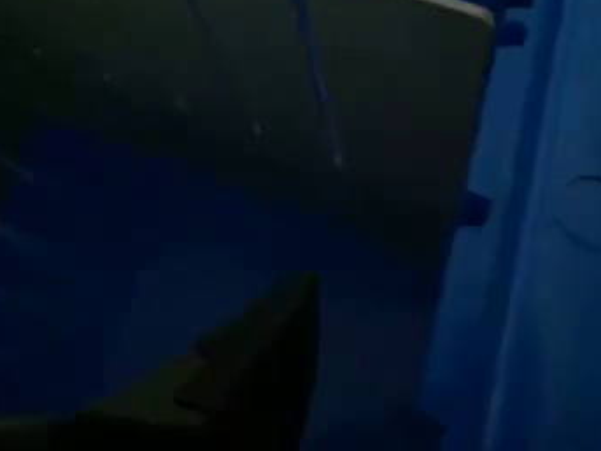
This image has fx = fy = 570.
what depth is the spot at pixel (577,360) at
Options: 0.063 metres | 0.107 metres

0.063 metres

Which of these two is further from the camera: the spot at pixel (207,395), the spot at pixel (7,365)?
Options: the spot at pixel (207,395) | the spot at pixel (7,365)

the spot at pixel (7,365)

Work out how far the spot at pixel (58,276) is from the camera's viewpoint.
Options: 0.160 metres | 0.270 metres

0.270 metres

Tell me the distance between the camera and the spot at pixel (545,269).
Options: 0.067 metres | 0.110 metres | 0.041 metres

0.067 metres

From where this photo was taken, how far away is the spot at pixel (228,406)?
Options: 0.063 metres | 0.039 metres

0.063 metres

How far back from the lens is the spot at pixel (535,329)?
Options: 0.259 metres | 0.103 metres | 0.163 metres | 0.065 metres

0.065 metres

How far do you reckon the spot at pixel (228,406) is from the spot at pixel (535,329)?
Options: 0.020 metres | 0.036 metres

0.036 metres

